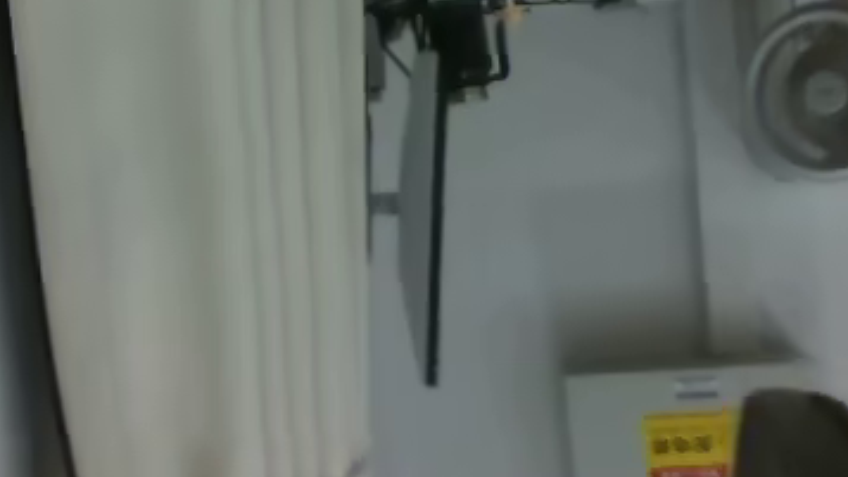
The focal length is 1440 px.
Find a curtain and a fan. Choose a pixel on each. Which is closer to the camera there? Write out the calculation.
Curtain: at (200, 233), depth ≈ 70.9 cm
Fan: at (834, 88), depth ≈ 258.2 cm
Compare the depths: 70.9 < 258.2
Closer: curtain
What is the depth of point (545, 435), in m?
3.017
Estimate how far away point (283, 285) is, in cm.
73.4
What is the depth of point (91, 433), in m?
0.717
